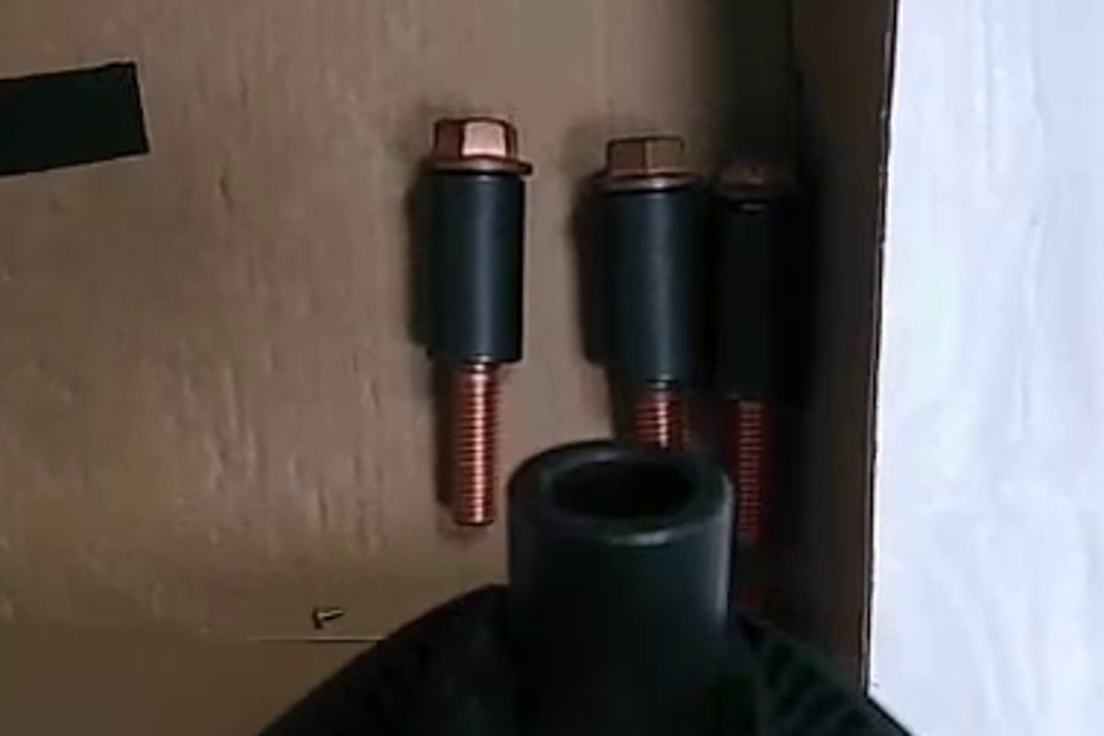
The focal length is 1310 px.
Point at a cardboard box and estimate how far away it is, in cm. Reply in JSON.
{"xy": [138, 708], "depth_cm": 21.5}
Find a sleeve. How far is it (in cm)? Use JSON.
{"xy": [617, 533], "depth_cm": 12.0}
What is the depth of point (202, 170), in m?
0.245
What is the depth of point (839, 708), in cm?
12.0
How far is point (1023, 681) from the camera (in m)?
0.253
